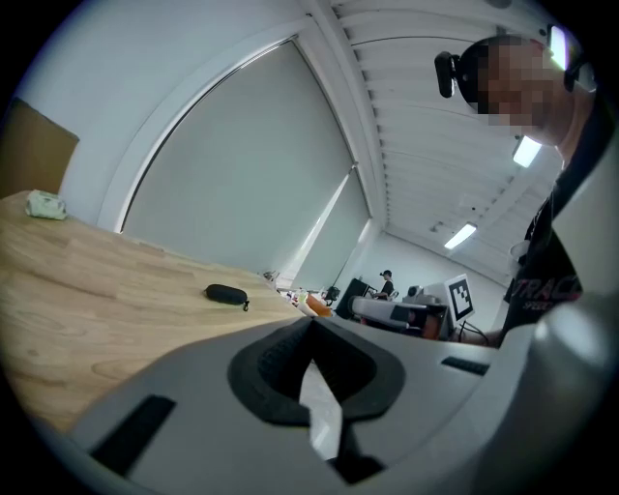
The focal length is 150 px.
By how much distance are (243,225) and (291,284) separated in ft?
3.949

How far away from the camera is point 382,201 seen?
119.43 inches

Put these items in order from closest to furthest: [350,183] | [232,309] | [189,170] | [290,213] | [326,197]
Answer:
[232,309]
[189,170]
[290,213]
[326,197]
[350,183]

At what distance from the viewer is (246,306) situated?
525 mm

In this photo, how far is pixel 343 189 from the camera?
207.9 centimetres

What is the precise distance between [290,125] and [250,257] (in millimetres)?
1187

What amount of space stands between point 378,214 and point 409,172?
1.591 metres

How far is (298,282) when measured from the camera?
214.2 cm

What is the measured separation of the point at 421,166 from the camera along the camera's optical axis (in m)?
1.687

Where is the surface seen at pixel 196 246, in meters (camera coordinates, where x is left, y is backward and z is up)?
(0.743, -0.826, 0.008)

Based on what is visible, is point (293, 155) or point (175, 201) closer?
point (175, 201)

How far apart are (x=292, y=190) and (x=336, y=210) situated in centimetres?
97.3

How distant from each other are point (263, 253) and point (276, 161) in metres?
0.828

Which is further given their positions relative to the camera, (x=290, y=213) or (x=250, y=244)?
(x=290, y=213)

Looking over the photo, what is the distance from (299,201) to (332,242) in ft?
3.898

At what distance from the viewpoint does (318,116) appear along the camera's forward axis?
3.750 feet

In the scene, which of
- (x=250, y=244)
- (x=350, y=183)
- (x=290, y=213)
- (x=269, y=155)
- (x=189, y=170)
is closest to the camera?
(x=189, y=170)

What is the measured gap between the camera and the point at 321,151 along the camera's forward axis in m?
1.392

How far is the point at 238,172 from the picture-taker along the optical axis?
864 millimetres

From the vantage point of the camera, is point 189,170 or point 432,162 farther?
point 432,162

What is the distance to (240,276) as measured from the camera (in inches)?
31.64

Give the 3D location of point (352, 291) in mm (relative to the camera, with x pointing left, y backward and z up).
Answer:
(-1092, -3550, -1126)

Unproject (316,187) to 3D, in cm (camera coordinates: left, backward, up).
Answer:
(-8.2, -158.4, 68.4)
